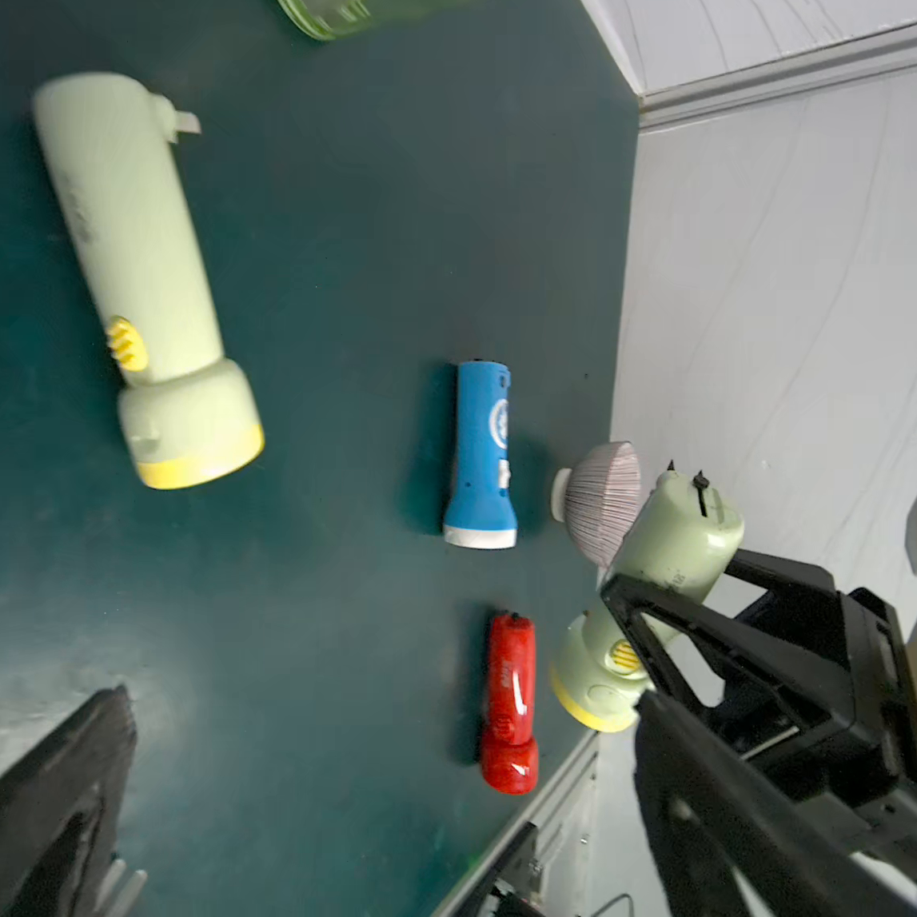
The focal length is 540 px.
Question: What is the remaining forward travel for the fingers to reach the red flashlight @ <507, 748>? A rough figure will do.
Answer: 8 inches

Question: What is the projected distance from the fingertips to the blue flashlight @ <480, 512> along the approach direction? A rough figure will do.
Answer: 9 inches

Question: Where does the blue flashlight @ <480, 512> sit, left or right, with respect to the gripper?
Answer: Right

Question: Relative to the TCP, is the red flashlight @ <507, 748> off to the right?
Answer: Yes

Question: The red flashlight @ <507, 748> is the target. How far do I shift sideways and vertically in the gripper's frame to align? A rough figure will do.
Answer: Right 4 inches, down 13 inches

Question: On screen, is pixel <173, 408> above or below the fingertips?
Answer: Above

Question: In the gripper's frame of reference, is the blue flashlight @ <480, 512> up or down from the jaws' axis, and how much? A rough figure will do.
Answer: Down 5 inches

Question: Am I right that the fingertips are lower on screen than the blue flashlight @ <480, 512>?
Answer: Yes

